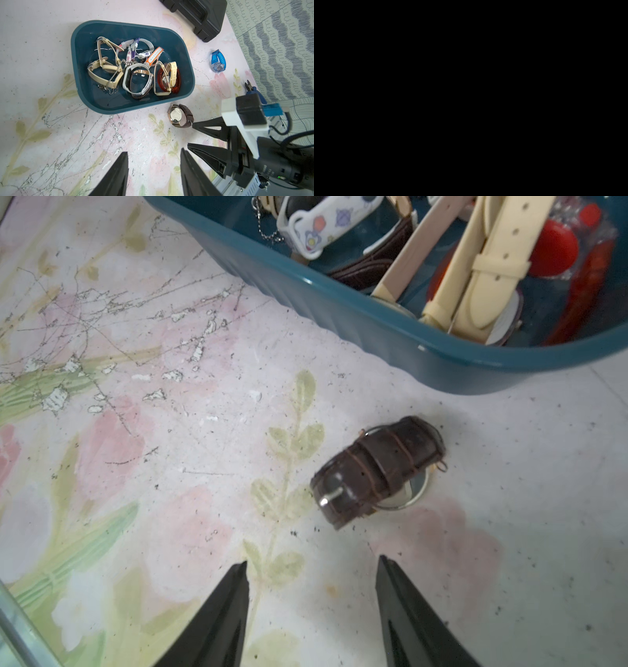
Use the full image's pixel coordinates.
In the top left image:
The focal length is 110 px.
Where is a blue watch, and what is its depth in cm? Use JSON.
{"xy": [218, 61], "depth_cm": 41.2}
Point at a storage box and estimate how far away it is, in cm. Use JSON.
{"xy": [81, 33], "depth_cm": 19.1}
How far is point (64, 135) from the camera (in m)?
0.20
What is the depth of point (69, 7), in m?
0.25
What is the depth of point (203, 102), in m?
0.36
